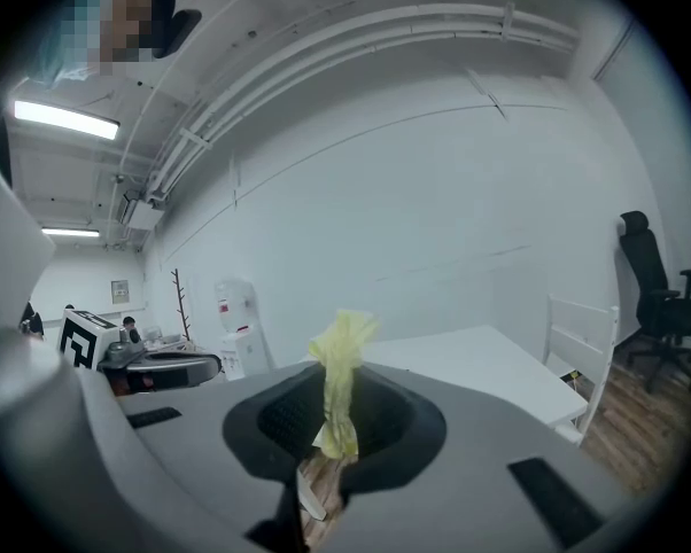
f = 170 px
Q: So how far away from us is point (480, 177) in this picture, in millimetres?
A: Point (480, 177) has a depth from the camera of 881 mm.
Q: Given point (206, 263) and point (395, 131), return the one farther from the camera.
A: Of point (206, 263) and point (395, 131), the one with the larger depth is point (206, 263).
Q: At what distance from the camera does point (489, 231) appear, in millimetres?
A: The distance from the camera to point (489, 231) comes out to 885 mm.
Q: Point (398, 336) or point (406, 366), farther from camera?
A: Comparing point (398, 336) with point (406, 366), the object at greater depth is point (398, 336).
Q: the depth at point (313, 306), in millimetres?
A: Point (313, 306) lies at roughly 1274 mm from the camera.
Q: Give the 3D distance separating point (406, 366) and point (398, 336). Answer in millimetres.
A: Straight-line distance, point (406, 366) to point (398, 336): 546 mm.
